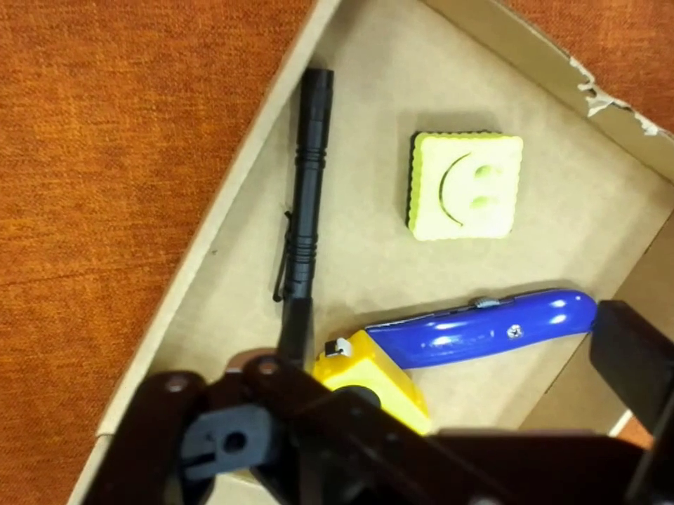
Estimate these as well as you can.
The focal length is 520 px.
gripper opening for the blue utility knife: 32 mm
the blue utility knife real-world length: 126 mm
